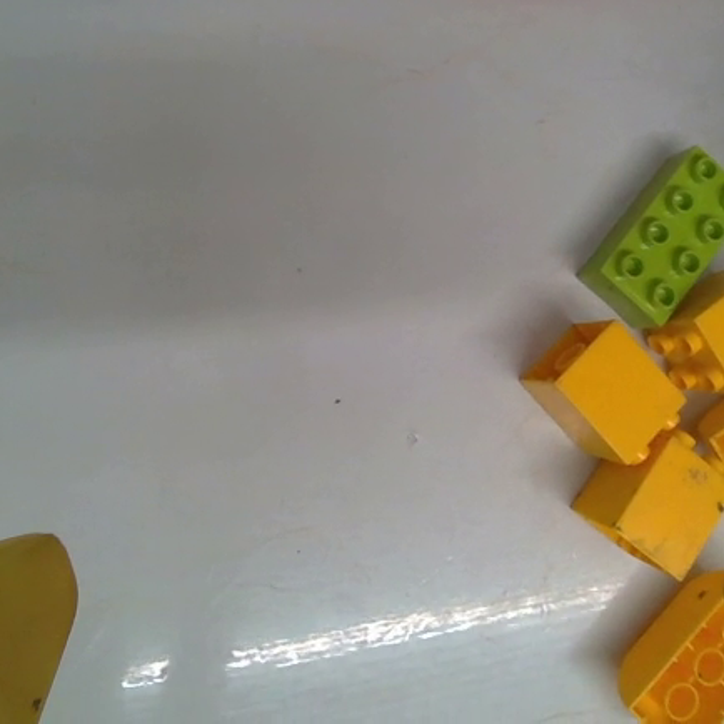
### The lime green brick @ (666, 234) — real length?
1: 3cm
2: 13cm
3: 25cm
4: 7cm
4

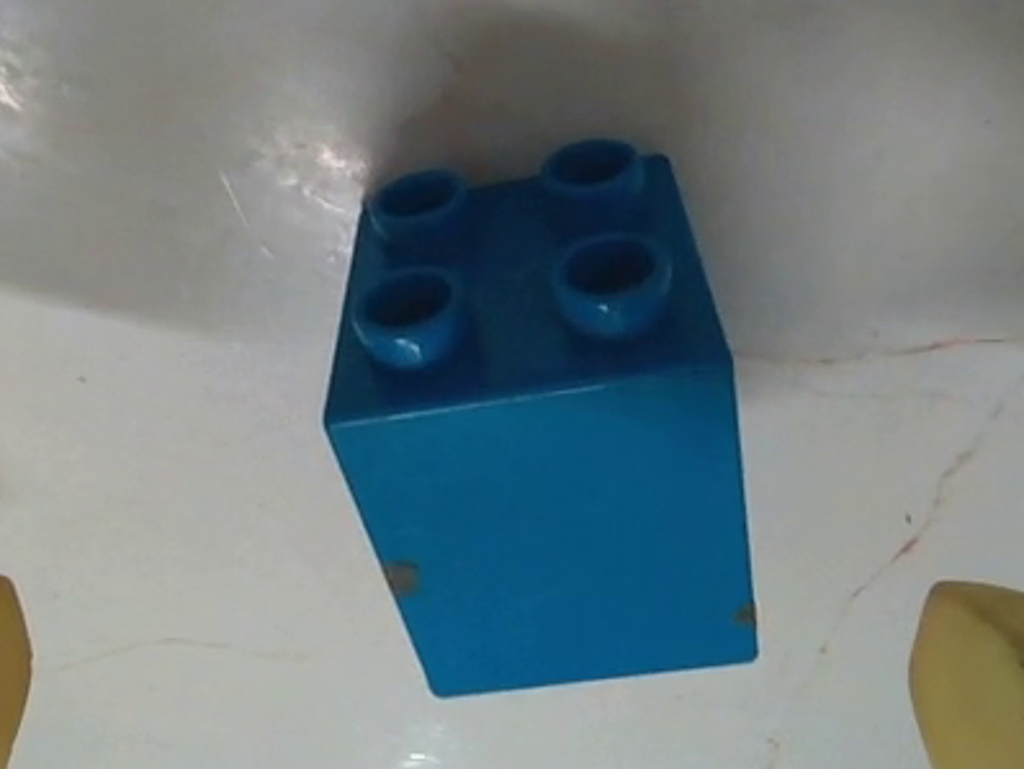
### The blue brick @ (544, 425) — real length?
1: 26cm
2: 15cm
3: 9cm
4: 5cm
4

